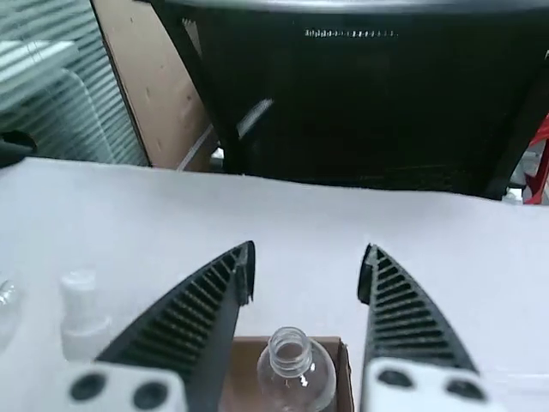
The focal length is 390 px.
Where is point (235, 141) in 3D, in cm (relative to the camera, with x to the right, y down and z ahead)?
(-6.9, -9.9, 59.0)

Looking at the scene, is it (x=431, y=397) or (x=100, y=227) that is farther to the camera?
(x=100, y=227)

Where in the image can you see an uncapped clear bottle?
(293,372)

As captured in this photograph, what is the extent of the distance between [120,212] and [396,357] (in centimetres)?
44.7

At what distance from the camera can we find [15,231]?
458mm

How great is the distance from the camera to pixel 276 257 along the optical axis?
1.286ft

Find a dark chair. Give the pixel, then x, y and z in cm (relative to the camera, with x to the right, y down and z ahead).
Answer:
(360, 95), at (9.4, -13.0, 45.7)

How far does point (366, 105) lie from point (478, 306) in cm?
25.8

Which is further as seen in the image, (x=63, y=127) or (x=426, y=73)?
(x=63, y=127)

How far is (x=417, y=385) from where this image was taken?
0.07 metres

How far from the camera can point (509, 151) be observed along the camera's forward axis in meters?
0.47

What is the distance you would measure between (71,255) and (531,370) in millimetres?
434

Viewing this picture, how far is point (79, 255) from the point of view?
416 millimetres

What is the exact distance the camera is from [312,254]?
1.281 feet

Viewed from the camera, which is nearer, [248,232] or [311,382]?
[311,382]

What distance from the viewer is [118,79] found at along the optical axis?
3.520 feet

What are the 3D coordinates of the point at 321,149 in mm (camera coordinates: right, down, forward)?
(57, -80, 549)

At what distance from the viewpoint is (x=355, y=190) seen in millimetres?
467

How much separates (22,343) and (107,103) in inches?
35.07
